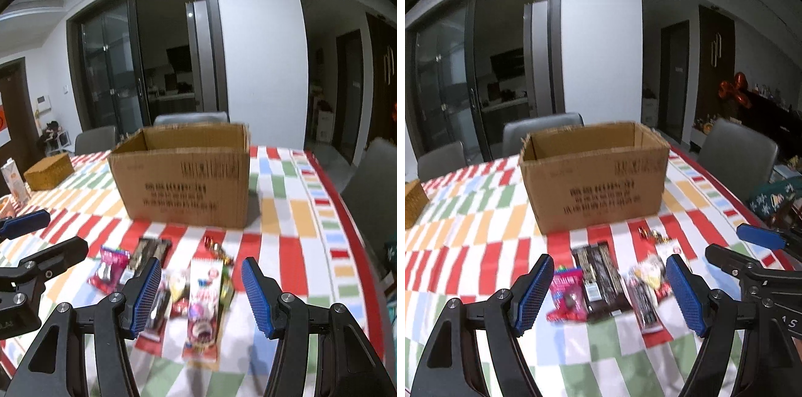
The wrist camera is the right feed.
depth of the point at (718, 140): 0.745 metres
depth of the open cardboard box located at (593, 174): 0.279 metres
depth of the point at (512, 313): 0.063 metres
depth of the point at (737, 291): 0.216 metres
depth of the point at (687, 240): 0.315 metres
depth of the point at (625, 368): 0.153 metres
